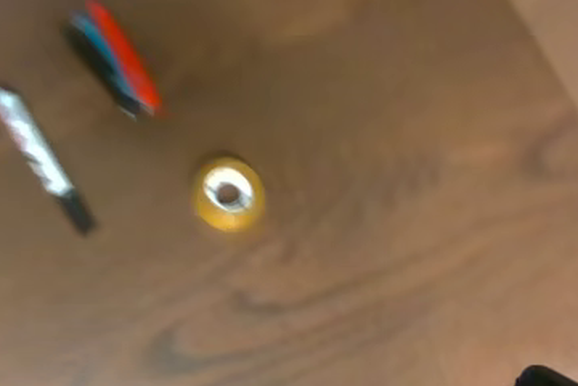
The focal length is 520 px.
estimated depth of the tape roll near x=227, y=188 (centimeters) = 43.7
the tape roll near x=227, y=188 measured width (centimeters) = 5.9
